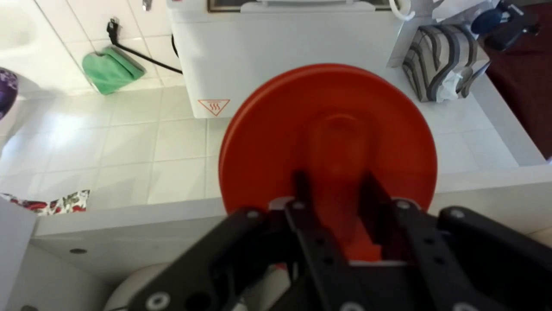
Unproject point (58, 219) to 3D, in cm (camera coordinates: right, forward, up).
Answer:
(-19.7, 28.5, -5.7)

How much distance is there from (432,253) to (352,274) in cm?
2.8

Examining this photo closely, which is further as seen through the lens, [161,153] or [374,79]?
[161,153]

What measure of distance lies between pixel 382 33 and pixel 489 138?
394mm

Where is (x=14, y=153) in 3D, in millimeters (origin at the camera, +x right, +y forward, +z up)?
(-575, 694, 6)

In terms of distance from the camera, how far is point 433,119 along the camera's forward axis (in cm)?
72.0

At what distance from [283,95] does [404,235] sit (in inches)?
3.14

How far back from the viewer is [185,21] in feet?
1.445

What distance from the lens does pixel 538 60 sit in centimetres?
148.3

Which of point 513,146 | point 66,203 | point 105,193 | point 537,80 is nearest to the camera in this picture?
point 66,203

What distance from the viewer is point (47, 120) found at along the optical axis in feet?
2.459

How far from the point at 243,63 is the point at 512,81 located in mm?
1453

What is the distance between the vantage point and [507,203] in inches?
13.20

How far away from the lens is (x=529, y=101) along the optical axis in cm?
135.8

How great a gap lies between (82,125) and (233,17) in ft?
1.663

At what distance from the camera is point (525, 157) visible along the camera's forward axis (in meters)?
0.661

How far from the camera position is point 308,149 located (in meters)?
0.156

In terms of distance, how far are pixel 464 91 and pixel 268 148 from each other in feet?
2.371

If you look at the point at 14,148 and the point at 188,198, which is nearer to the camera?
the point at 188,198

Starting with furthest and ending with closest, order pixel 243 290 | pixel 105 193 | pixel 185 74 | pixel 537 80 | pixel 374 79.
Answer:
pixel 537 80
pixel 105 193
pixel 185 74
pixel 374 79
pixel 243 290

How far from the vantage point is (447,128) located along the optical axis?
0.707 metres

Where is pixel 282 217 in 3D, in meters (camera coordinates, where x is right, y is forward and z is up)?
(0.002, 0.127, -0.025)

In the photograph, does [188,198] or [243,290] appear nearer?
[243,290]
